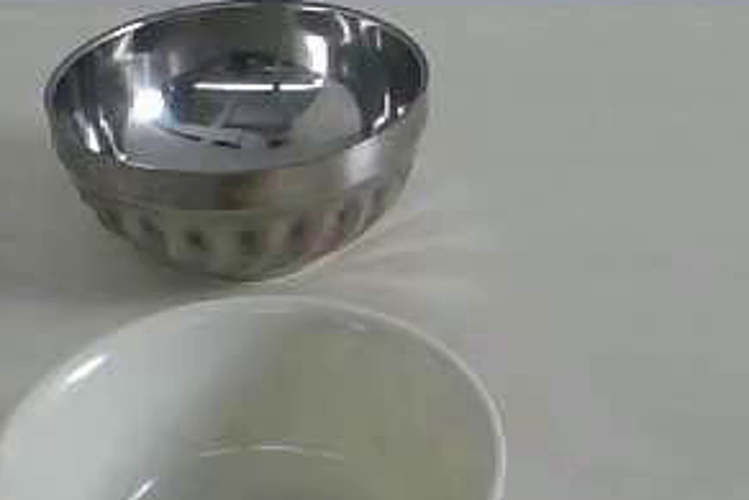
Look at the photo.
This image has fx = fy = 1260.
- The dimpled bowl seen at (237, 126): how wide, in millimeters? Answer in JSON.
- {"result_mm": 124}
- So how far is the dimpled bowl seen at (237, 126) from the white bowl seen at (244, 470), in millimeters? Answer in JSON.
- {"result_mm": 171}
- What's the distance to the white bowl seen at (244, 470) from the camera position, in millimeters? Answer in JSON.
- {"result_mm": 376}
